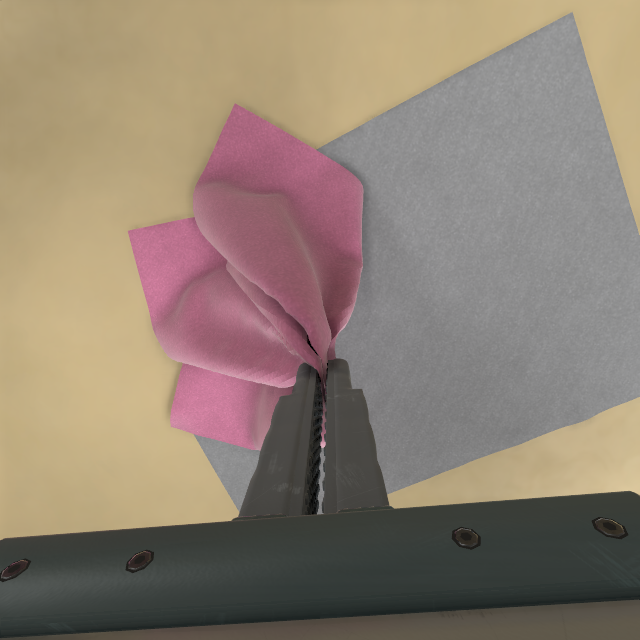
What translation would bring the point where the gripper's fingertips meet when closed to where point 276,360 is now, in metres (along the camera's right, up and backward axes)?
(-0.032, 0.007, -0.035)

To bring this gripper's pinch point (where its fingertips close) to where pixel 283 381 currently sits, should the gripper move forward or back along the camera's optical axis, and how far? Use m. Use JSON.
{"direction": "forward", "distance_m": 0.023}

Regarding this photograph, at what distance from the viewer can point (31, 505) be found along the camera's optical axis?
15.84 inches

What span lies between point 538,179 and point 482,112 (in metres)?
0.075

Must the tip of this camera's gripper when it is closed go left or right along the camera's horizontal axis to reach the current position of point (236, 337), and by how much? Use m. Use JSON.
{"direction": "left", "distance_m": 0.068}

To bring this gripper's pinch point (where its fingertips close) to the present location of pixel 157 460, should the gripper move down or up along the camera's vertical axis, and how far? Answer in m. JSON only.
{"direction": "down", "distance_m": 0.115}

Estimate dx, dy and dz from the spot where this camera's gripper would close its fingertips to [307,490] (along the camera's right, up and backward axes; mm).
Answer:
(-7, -14, 104)

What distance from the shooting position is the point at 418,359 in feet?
1.146

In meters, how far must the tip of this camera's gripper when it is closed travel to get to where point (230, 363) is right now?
0.093

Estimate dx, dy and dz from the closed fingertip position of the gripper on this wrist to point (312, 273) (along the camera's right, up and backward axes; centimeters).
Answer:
(-0.8, 6.3, -1.6)

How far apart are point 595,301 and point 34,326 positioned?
535 mm

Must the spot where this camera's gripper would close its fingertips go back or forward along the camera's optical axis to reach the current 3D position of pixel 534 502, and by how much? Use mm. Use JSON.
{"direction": "back", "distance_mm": 136}

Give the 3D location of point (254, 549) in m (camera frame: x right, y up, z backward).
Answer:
(-0.012, -0.042, -0.066)

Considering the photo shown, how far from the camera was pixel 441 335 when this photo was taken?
34.4 cm

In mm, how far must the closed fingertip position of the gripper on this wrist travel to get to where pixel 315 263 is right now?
95

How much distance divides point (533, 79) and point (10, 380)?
0.560 metres

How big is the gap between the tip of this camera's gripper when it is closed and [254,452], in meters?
0.214

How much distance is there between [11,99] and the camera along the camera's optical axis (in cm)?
31.3

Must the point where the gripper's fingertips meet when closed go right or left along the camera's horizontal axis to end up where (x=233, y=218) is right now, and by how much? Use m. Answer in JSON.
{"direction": "left", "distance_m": 0.066}

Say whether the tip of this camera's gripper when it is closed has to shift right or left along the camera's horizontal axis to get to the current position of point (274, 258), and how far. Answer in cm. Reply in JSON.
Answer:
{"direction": "left", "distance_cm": 3.1}
